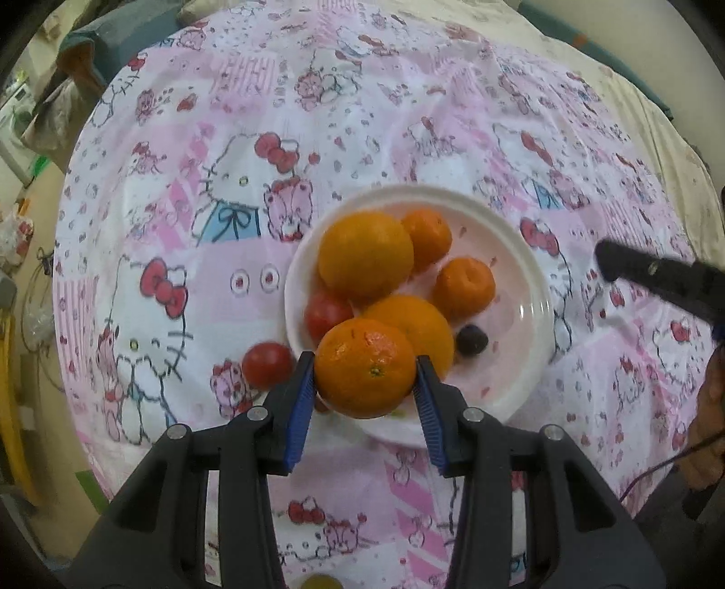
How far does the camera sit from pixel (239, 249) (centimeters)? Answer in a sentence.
Pixel (239, 249) has a depth from the camera of 18.9 cm.
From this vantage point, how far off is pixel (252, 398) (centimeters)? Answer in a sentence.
The distance between the lens and pixel (252, 398) is 16.3 cm.
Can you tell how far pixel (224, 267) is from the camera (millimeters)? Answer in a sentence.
Pixel (224, 267) lies at roughly 183 mm from the camera.
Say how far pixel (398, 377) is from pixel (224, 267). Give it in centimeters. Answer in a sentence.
Taking depth into account, pixel (398, 377) and pixel (224, 267) are 14.9 cm apart.
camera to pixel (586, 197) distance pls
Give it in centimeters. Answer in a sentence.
Pixel (586, 197) is at a depth of 25.1 cm.
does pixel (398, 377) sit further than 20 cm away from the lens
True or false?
false
